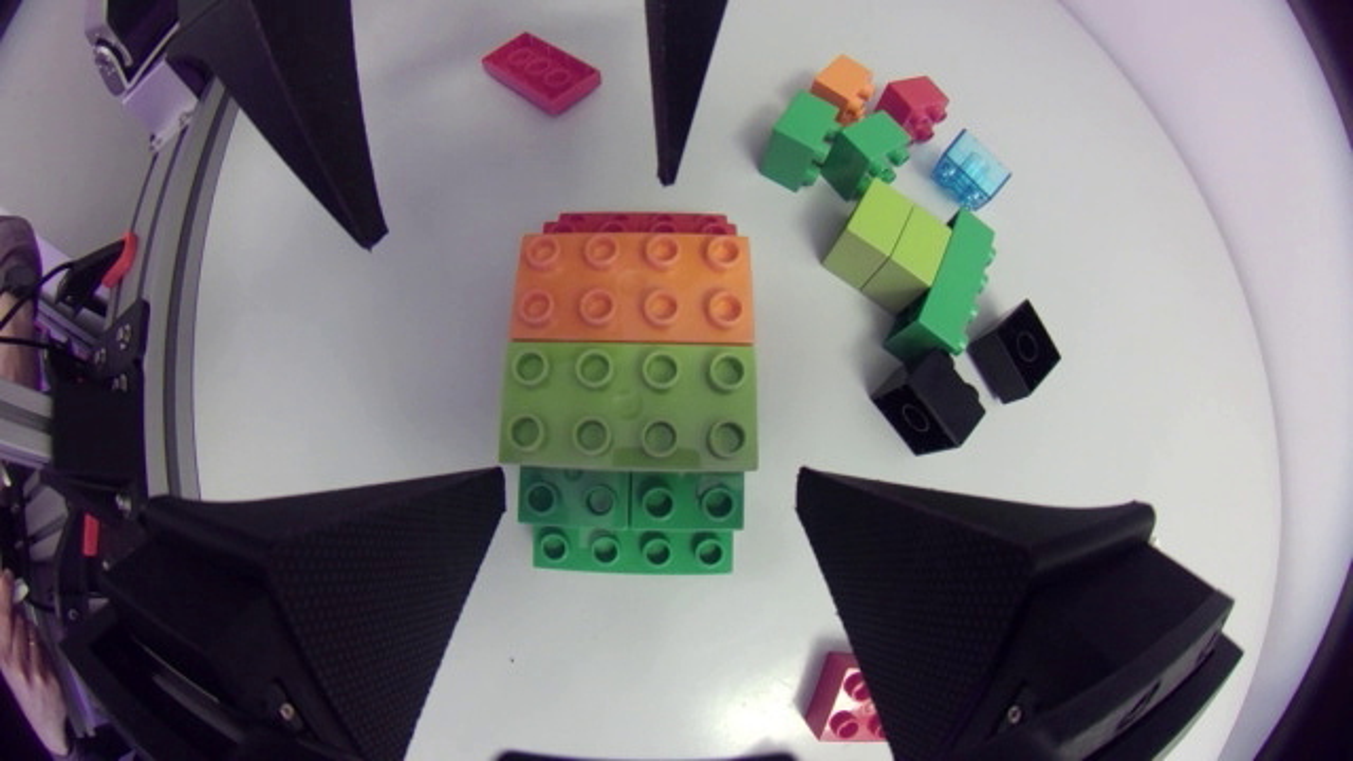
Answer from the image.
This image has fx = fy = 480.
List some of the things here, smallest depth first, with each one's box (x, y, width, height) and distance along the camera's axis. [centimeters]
green toy brick: [499, 342, 258, 129]; 11.4 cm
orange toy brick: [512, 233, 241, 112]; 12.2 cm
red toy brick: [805, 651, 79, 91]; 12.4 cm
green toy brick: [630, 471, 114, 60]; 12.6 cm
green toy brick: [518, 465, 114, 63]; 12.8 cm
green toy brick: [533, 526, 201, 49]; 13.7 cm
black toy brick: [873, 351, 112, 103]; 14.1 cm
lime green toy brick: [886, 209, 108, 152]; 14.9 cm
lime green toy brick: [863, 205, 86, 110]; 15.5 cm
lime green toy brick: [822, 180, 91, 110]; 16.0 cm
black toy brick: [968, 300, 93, 104]; 16.0 cm
green toy brick: [822, 112, 87, 89]; 17.1 cm
lime green toy brick: [759, 91, 82, 101]; 17.3 cm
translucent blue toy brick: [932, 129, 79, 80]; 17.5 cm
red toy brick: [875, 76, 74, 66]; 18.1 cm
orange toy brick: [810, 55, 65, 70]; 18.2 cm
red toy brick: [482, 32, 118, 84]; 21.1 cm

